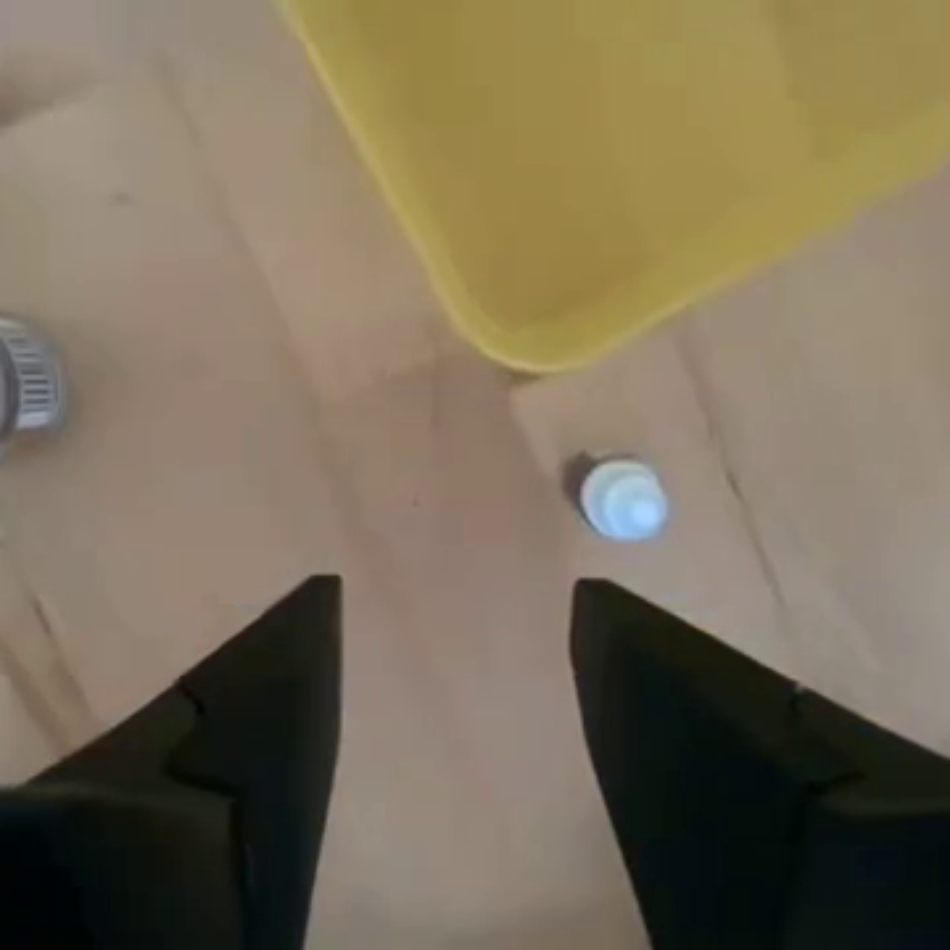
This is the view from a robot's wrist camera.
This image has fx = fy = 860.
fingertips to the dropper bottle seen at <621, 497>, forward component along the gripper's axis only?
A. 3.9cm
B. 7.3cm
B
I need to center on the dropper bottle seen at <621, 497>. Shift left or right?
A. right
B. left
A
